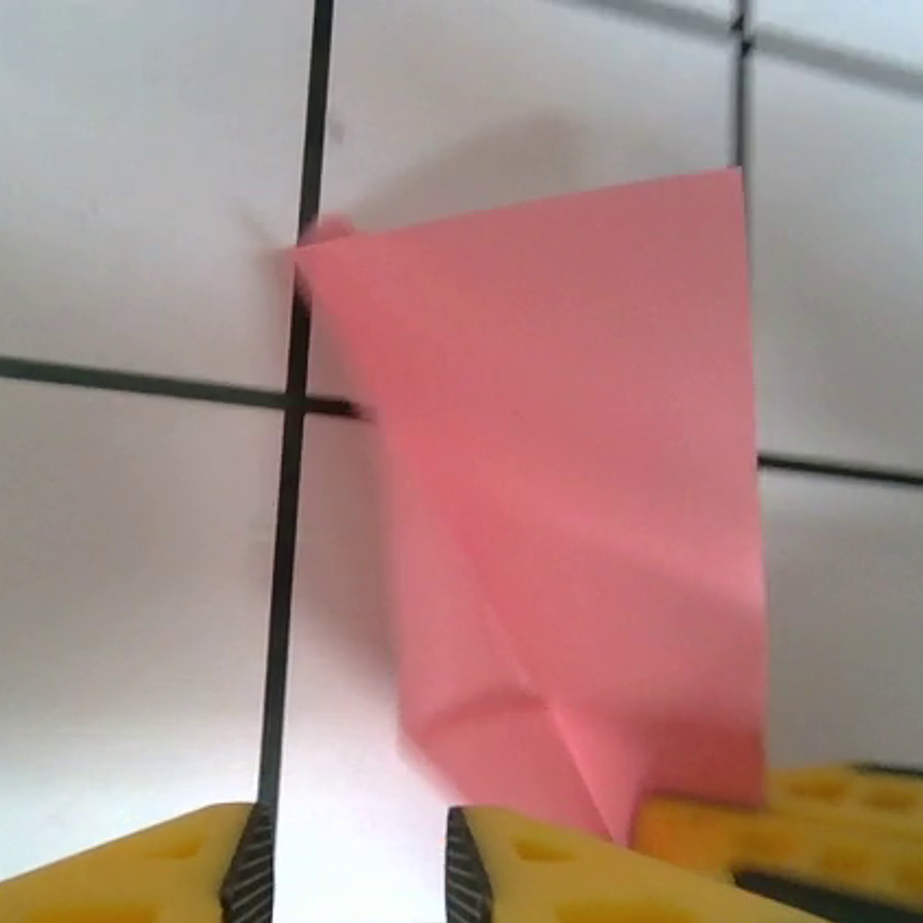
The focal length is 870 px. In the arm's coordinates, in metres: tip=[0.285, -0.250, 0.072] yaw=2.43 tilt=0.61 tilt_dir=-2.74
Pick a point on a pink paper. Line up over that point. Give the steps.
Pink paper: at (548, 350)
Spot straight below the gripper: (248, 743)
Offset right in the image: about 0.058 m
Offset up in the image: about 0.075 m
Image right, in the arm's axes = (cos(yaw), sin(yaw)) = (cos(2.43), sin(2.43)) = (-0.757, 0.653)
Image up, in the arm's axes = (-sin(yaw), cos(yaw)) = (-0.653, -0.757)
Move = offset right * image right + offset up * image up = 0.058 * (-0.757, 0.653) + 0.075 * (-0.653, -0.757) = (-0.093, -0.019) m
Goal = tip + move = (0.285, -0.250) + (-0.093, -0.019) = (0.192, -0.269) m
Length of the move = sqrt((-0.093)^2 + (-0.019)^2) = 0.095 m
Lined up before moving (within 0.02 m)? 0.095 >= 0.02, so no
